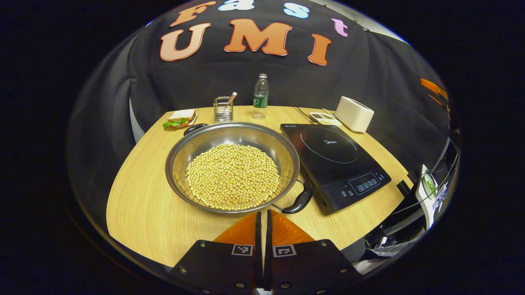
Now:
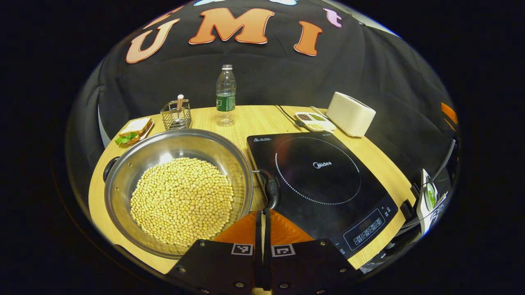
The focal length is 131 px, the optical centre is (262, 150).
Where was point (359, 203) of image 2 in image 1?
[356, 165]
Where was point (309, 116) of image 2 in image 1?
[320, 116]
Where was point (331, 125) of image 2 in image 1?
[338, 122]
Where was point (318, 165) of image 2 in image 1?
[327, 142]
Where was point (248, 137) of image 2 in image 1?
[281, 125]
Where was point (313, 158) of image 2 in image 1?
[324, 138]
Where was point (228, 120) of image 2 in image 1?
[260, 115]
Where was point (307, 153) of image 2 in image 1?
[320, 135]
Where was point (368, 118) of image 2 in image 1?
[369, 117]
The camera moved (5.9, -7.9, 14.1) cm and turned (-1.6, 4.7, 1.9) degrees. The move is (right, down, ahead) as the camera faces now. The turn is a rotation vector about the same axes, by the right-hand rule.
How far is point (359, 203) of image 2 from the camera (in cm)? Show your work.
In image 1: (356, 165)
Lens distortion: too large to triangulate
Depth by eye ≈ 17.5 cm
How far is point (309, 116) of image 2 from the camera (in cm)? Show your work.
In image 1: (320, 116)
Lens distortion: too large to triangulate
Depth by eye ≈ 54.1 cm
